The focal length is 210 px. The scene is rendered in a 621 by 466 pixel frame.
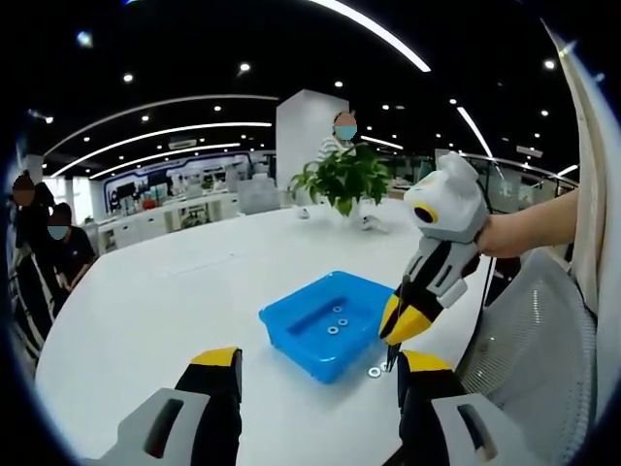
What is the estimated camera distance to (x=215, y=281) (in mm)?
428

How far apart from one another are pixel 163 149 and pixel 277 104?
332.2 centimetres

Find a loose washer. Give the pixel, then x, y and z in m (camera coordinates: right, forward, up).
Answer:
(375, 371), at (0.065, 0.217, -0.148)

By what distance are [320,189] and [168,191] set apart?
203.94 inches

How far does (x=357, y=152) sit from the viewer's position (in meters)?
0.71

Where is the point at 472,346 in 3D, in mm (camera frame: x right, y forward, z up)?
(231, 229, -145)

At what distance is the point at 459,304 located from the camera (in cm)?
32.7

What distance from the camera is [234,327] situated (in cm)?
29.1

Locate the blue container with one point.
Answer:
(290, 336)

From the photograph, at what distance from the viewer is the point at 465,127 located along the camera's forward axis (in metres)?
3.02

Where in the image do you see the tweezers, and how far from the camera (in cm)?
(392,353), 20.4 cm

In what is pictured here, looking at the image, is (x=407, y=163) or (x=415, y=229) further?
(x=407, y=163)

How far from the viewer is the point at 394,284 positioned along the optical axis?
16.10 inches

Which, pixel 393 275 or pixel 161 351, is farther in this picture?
pixel 393 275

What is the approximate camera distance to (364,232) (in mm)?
764

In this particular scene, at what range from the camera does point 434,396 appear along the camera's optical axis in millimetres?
59

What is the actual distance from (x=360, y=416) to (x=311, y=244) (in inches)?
20.90

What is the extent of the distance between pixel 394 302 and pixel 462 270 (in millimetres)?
84

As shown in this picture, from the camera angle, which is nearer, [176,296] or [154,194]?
[176,296]

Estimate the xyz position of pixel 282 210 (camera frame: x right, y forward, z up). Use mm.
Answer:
(-242, 1220, 254)
